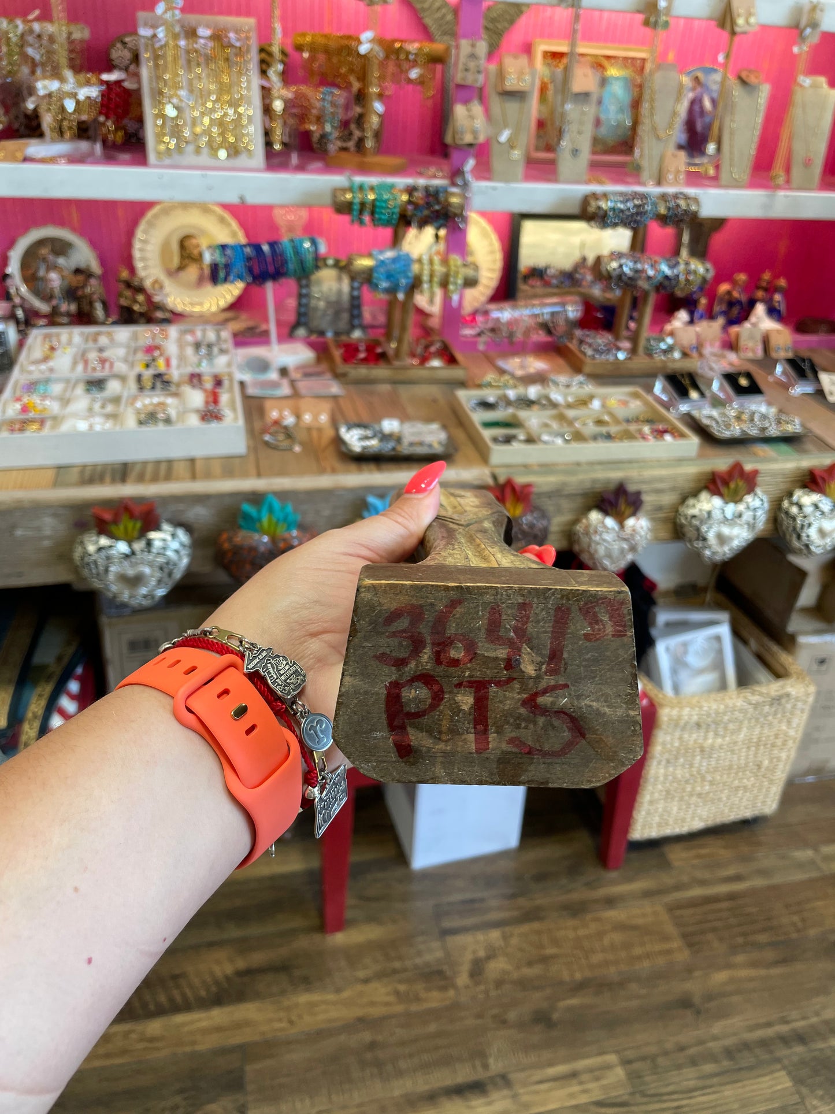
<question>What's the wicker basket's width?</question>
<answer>1.3 ft</answer>
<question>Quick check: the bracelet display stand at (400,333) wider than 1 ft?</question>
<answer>No</answer>
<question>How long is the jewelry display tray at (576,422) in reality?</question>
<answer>1.2 ft</answer>
